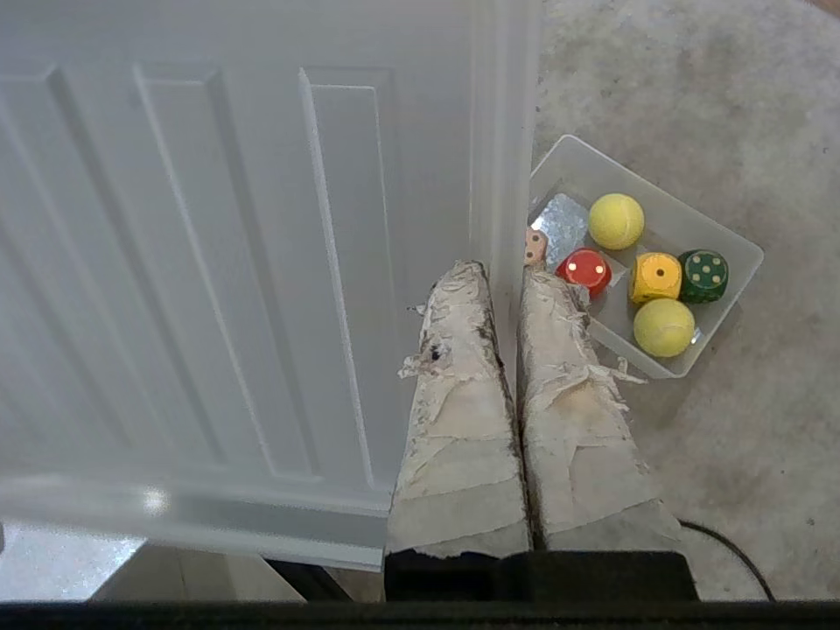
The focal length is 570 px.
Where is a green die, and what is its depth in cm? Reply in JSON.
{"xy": [702, 263], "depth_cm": 62.8}
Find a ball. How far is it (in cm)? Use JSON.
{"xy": [616, 220], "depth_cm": 64.8}
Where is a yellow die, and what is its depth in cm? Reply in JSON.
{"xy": [655, 276], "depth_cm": 62.9}
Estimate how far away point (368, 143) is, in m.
0.126
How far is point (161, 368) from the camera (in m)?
0.176
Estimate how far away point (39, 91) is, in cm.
12.8
